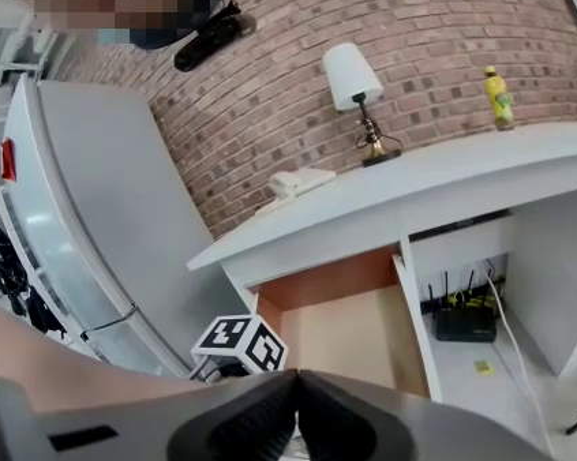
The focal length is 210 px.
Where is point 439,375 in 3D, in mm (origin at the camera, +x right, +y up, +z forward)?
(574, -525, 537)

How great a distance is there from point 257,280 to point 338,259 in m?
0.160

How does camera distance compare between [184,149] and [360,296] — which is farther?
[184,149]

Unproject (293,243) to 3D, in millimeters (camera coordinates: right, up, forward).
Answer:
(8, -20, 324)

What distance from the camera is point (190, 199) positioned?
901mm

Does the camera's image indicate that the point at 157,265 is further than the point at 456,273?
No

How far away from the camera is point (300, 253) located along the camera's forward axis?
330 millimetres

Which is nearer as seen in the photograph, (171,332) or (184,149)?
(171,332)

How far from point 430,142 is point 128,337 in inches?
48.11

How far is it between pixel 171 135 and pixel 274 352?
3.502ft

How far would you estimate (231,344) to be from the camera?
0.643 feet

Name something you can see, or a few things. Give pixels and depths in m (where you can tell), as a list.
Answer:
- drawer [345, 329]: 0.371 m
- lamp [352, 82]: 0.535 m
- yellow bottle [497, 97]

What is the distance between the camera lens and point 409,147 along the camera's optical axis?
703 millimetres

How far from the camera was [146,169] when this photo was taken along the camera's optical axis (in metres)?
0.727

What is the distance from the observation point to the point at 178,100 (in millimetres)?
846

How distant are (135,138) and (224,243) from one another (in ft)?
2.380

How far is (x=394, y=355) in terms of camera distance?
0.289 meters

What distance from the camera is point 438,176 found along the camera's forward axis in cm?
19.5
